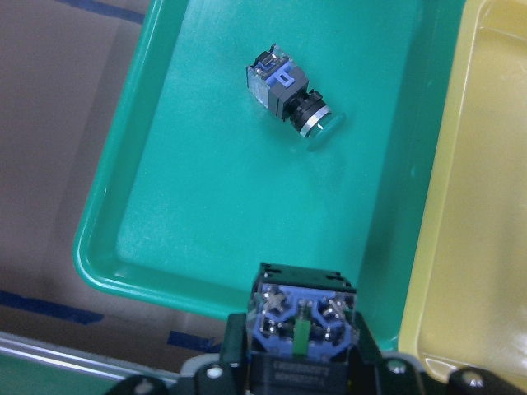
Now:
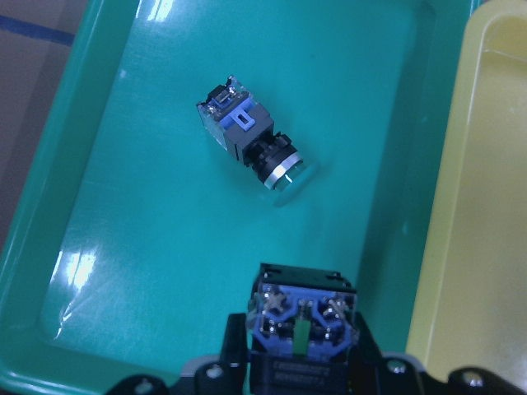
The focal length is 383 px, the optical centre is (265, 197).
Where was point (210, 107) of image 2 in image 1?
[257, 69]
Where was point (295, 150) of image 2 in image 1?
[325, 104]
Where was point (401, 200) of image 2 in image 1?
[410, 150]
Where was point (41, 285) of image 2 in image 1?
[119, 214]
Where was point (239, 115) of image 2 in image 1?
[281, 75]
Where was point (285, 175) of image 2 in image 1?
[317, 124]
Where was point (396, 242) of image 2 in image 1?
[406, 184]
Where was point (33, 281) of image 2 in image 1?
[114, 210]
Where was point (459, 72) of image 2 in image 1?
[458, 43]
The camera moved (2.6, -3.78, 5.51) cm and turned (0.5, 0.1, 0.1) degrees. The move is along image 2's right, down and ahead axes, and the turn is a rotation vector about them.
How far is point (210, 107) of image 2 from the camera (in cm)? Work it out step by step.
Same point in image 1: (257, 69)
Lens distortion: small
Corrected for the turn = (257, 69) rotated by (-0.5, -0.1, -0.1) degrees = (256, 73)
Parallax in x = 256 − 210 = 46 px
Pixels from centre = 256 − 265 = -9 px
Depth = (focal length × move right − pixels from centre × move ahead) ÷ parallax = (383 × 2.6 − (-9) × 5.51) ÷ 46 = (995.8 − (-49.59)) ÷ 46 = 1045.39 ÷ 46 = 22.7 cm
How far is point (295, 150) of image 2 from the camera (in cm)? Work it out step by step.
Same point in image 1: (325, 104)
Lens distortion: small
Corrected for the turn = (325, 104) rotated by (-0.5, -0.1, -0.1) degrees = (324, 107)
Parallax in y = 107 − 150 = -43 px
Pixels from centre = 107 − 197 = -90 px
Depth = (focal length × move down − pixels from centre × move ahead) ÷ parallax = (383 × (-3.78) − (-90) × 5.51) ÷ (-43) = (-1447.74 − (-495.9)) ÷ (-43) = -951.84 ÷ (-43) = 22.1 cm
